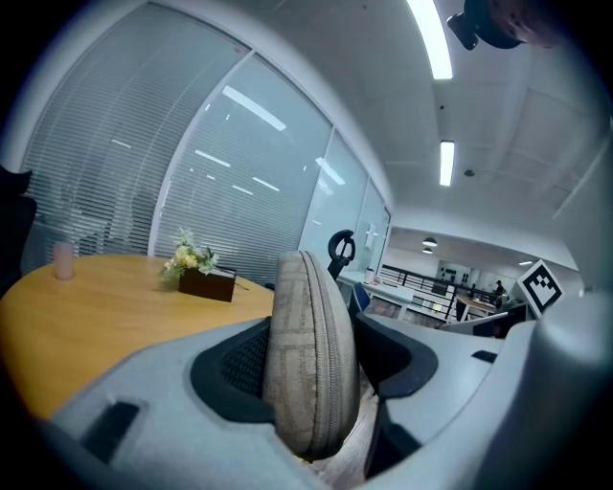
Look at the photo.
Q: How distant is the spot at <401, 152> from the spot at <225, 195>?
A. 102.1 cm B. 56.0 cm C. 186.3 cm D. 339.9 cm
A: D.
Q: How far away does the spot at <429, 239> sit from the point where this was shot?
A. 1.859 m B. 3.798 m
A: B.
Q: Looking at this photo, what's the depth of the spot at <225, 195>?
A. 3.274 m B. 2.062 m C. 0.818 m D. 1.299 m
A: C.
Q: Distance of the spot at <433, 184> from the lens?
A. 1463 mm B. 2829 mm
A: B.
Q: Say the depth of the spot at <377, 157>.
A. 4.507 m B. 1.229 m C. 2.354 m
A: C.
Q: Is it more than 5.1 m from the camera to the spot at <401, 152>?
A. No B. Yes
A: A.
